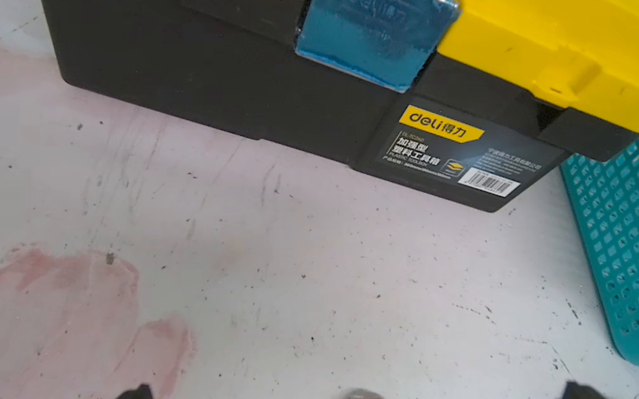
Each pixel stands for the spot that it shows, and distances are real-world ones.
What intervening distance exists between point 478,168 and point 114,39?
239 millimetres

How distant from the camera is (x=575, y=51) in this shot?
0.659 feet

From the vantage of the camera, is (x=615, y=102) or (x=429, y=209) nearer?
(x=615, y=102)

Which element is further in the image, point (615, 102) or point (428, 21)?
point (615, 102)

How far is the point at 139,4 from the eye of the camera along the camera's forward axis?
221 millimetres

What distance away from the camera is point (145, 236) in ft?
0.847

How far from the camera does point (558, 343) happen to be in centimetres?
30.0

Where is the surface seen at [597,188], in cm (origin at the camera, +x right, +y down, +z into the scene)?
(23.4, -1.0, 33.9)

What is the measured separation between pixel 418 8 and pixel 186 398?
0.208 m

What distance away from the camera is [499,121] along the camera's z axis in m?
0.247

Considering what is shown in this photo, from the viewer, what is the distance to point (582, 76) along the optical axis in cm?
21.0

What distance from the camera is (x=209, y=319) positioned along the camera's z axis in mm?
246

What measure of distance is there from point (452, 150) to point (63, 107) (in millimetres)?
251

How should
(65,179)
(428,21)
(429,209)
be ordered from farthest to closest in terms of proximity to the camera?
(429,209) → (65,179) → (428,21)

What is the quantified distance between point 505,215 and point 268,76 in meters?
0.222

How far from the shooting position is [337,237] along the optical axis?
0.962 ft

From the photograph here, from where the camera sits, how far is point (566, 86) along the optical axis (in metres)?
0.215

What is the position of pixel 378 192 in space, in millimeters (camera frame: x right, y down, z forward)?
(46, -6, 323)

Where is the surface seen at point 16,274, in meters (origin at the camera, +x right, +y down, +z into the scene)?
(-0.149, 0.034, 0.231)

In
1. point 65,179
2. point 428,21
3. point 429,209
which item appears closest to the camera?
point 428,21

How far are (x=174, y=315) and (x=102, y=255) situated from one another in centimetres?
5.0

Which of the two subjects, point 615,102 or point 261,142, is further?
point 261,142

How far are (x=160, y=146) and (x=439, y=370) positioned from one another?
0.222 meters
